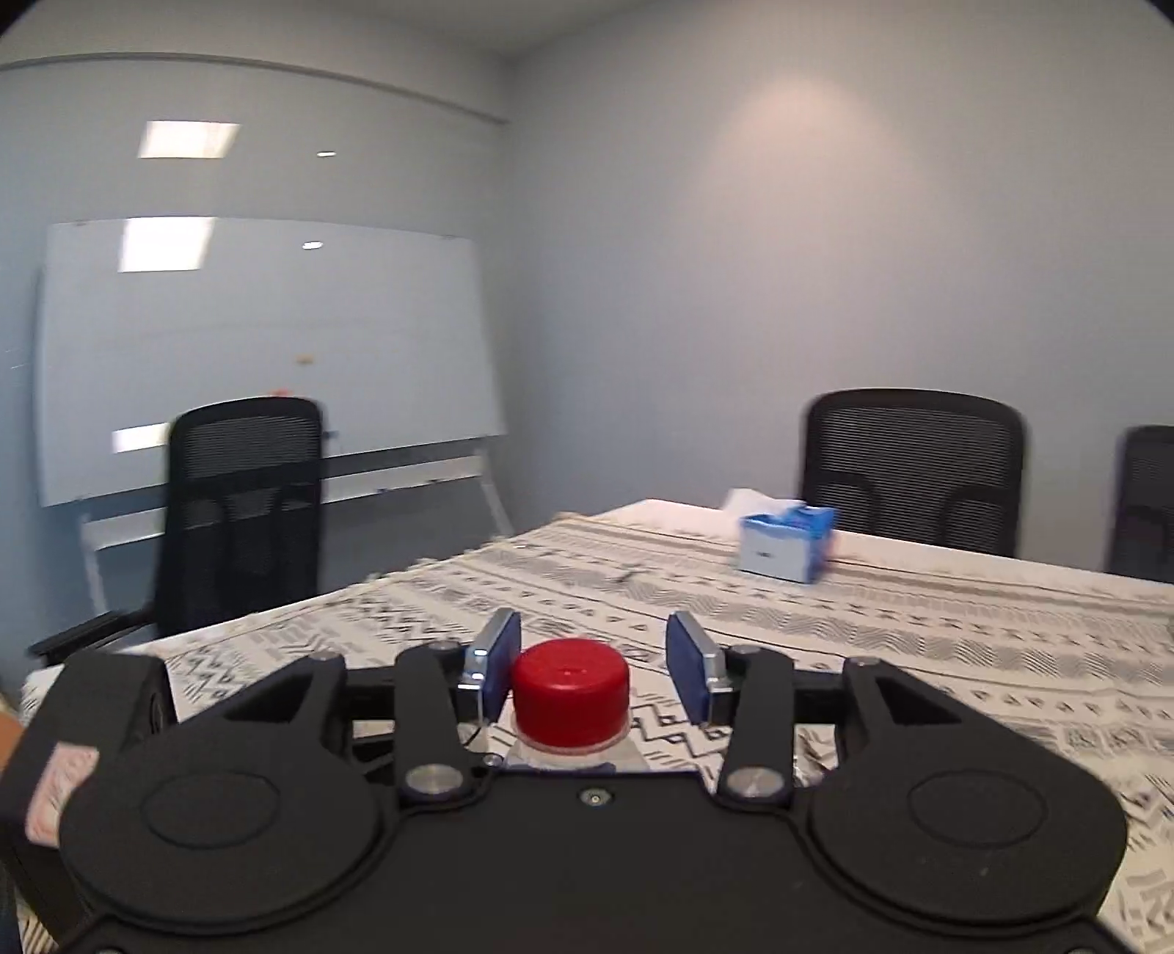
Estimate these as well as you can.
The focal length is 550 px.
Grasp planning: width of the red cap? Report lengths in meters.
0.026 m
Could you tell me how far apart the tissue box near (x=784, y=544) and the red cap near (x=569, y=684) really are?
[A] 0.615 m [B] 0.870 m [C] 0.435 m
A
checking depth order, the red cap or the whiteboard nearer the camera?
[A] the red cap [B] the whiteboard
A
